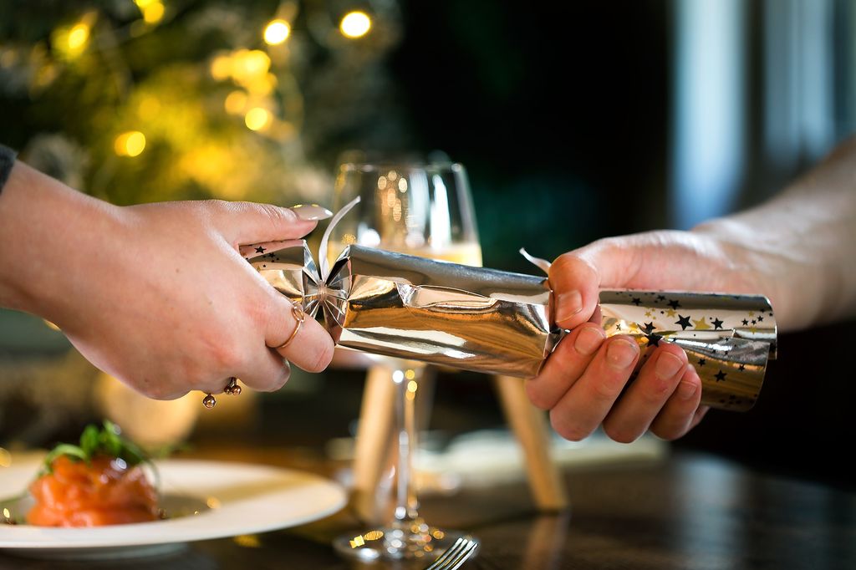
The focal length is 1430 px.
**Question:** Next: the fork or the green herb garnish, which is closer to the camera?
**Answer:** The fork

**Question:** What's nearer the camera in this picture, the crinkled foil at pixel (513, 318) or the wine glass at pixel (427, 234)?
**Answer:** The crinkled foil

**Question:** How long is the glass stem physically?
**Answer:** Roughly 0.084 meters

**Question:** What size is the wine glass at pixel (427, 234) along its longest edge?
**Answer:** Roughly 0.218 meters

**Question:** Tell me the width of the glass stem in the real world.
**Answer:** Roughly 0.008 meters

